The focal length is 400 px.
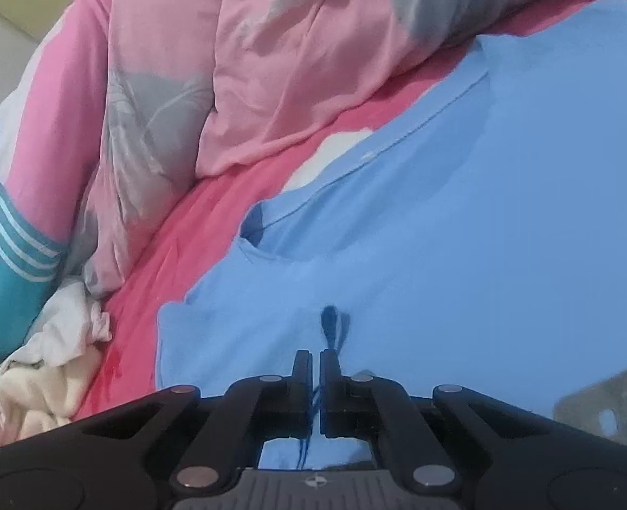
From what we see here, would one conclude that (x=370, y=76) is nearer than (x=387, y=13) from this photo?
No

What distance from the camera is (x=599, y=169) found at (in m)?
0.136

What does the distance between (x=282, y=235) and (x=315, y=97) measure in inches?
4.45

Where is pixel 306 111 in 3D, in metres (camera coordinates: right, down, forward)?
(-0.006, -0.114, 0.309)

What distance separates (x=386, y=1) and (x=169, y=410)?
0.258 meters

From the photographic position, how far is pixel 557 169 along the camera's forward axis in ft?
0.497

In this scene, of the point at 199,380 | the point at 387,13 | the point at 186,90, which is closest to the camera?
the point at 387,13

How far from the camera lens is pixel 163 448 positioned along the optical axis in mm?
68

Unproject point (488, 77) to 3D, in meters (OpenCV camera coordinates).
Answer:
(0.101, -0.103, 0.204)

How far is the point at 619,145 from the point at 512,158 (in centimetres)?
5.3

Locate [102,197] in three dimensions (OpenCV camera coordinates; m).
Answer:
(-0.255, -0.070, 0.442)

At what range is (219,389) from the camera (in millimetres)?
240

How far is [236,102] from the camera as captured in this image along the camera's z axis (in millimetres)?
358

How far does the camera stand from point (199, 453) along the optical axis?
6.3cm

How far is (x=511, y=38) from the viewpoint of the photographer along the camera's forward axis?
0.651 ft

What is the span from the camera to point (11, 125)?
44.9 centimetres

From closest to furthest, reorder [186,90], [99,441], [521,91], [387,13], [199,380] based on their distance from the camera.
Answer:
[99,441]
[521,91]
[387,13]
[199,380]
[186,90]

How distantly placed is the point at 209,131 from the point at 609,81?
1.162 feet

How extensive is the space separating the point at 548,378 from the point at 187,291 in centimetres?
28.7

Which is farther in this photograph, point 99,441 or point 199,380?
point 199,380

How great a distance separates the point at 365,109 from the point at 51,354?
44.6 centimetres

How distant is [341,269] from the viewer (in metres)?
0.219

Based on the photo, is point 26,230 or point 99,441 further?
point 26,230
